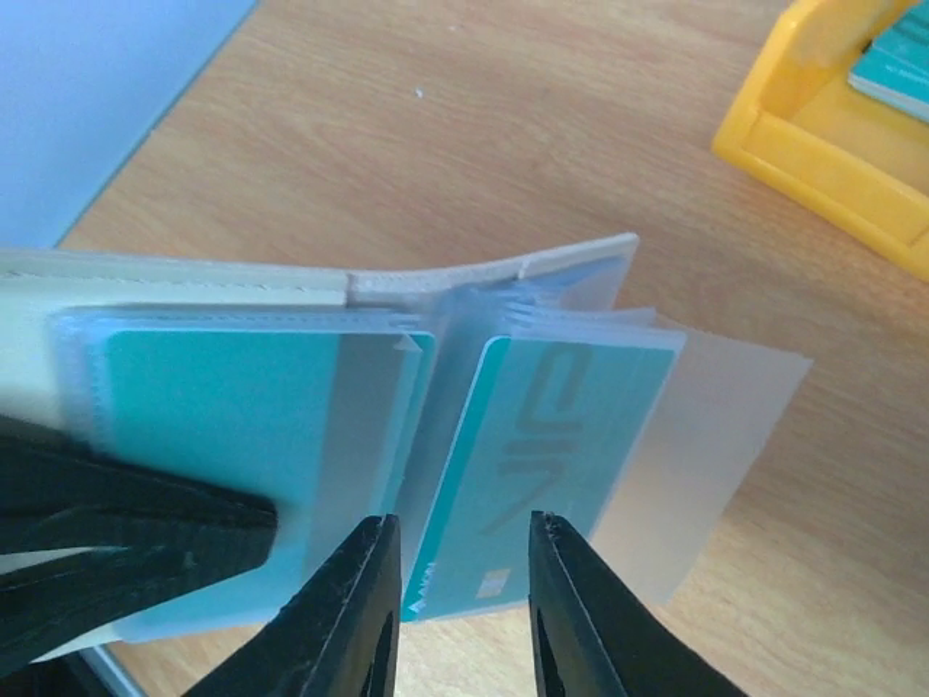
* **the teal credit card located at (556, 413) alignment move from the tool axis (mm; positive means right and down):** +21, -2
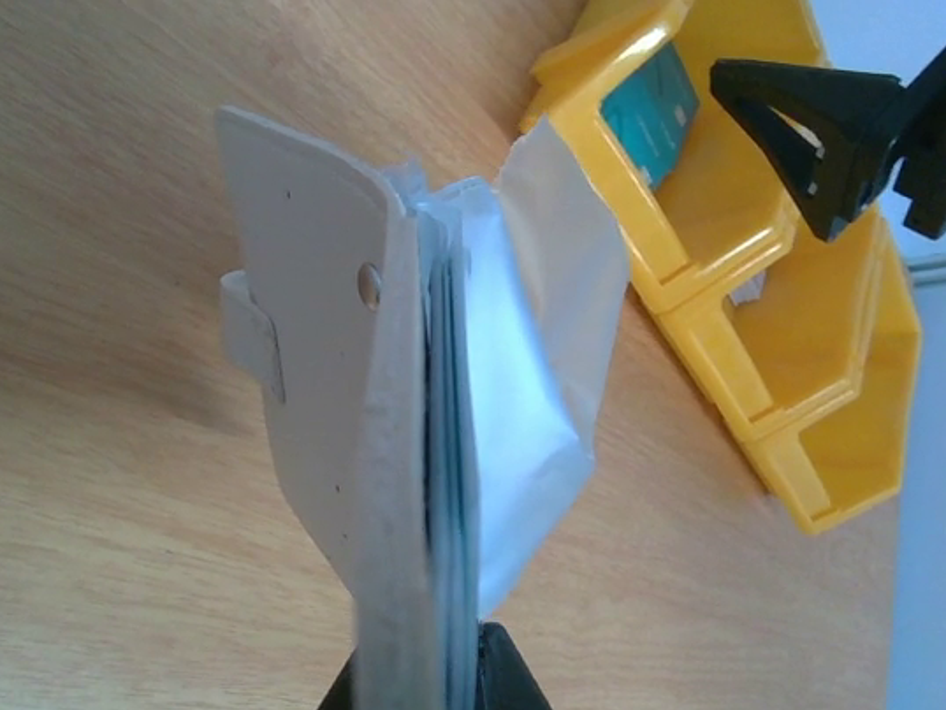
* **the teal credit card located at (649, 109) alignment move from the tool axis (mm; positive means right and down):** +111, -60
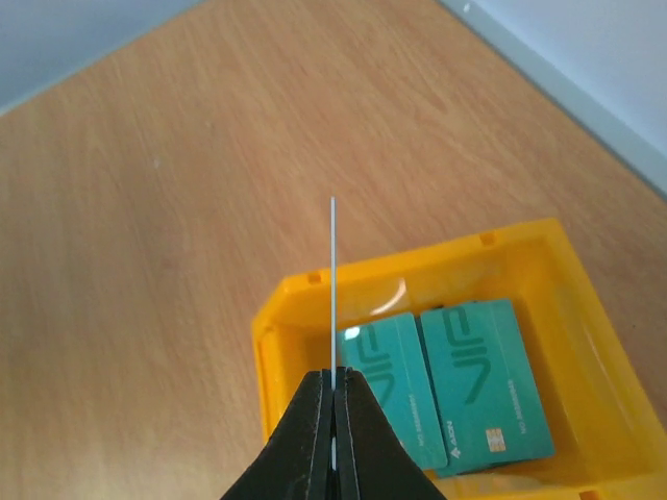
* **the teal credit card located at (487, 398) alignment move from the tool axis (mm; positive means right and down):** +85, +100
